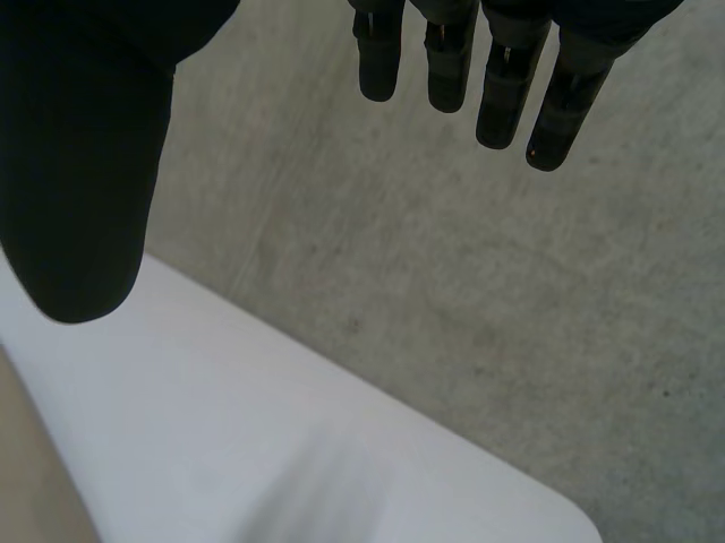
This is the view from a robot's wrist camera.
What's the depth to point column 182, row 247? Measure in inches. Leave out the unit.
30.3
Please tell me the depth of point column 672, row 300 as seen from the camera. Measure in inches. Leave out the unit.
23.3
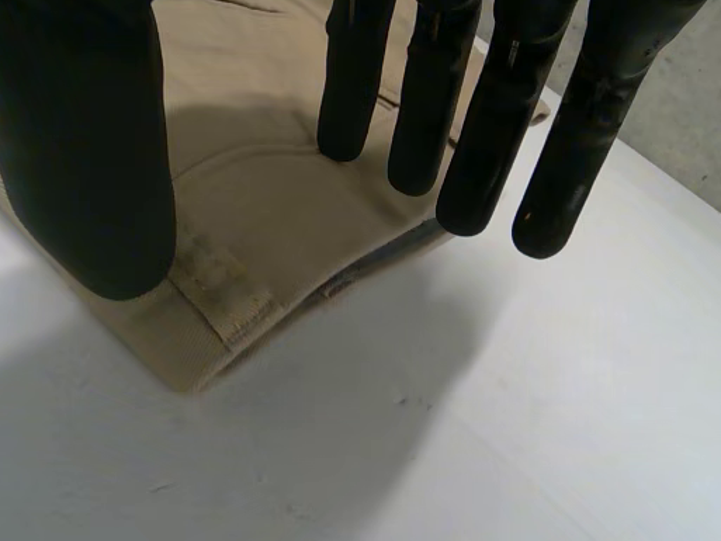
What's the depth to point column 297, row 488? Measure in inches. Leave out the unit.
4.3
Please tell me the depth of point column 329, row 447 as seen from the camera. Measure in inches. Leave out the unit.
4.7
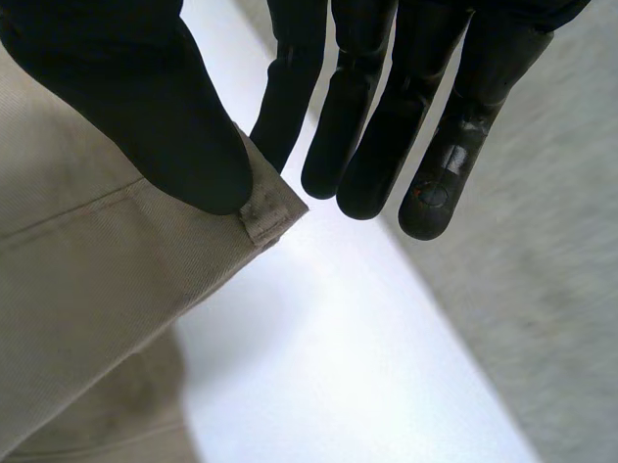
What's the depth to point column 531, row 292? Measure in inches. Leave out the unit.
22.5
Please tell me the depth of point column 519, row 427 as seen from the camera. Measure in inches. Leave out the unit.
23.8
